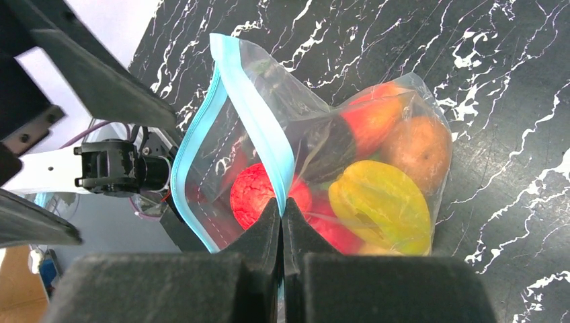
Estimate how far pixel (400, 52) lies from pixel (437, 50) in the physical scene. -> I'd say 4.1 cm.
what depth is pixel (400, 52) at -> Looks like 34.6 cm.
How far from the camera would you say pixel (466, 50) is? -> The depth is 31.0 cm.
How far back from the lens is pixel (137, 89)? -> The camera is 17.1 cm from pixel (137, 89).
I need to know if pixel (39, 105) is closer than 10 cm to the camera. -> No
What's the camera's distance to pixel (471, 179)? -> It's about 29.8 cm away.
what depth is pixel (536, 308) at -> That's 26.4 cm.
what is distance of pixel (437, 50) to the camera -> Approximately 32.5 cm.
